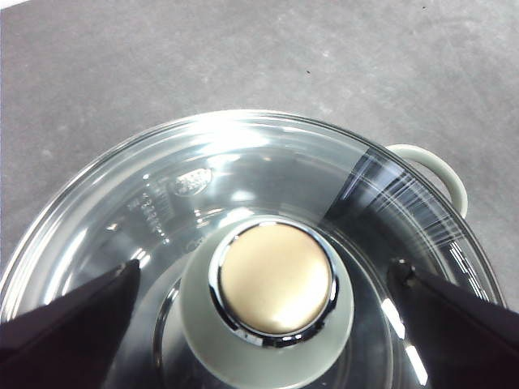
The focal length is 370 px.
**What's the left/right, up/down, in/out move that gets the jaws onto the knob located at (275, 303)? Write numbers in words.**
zero centimetres to the right; one centimetre down; one centimetre back

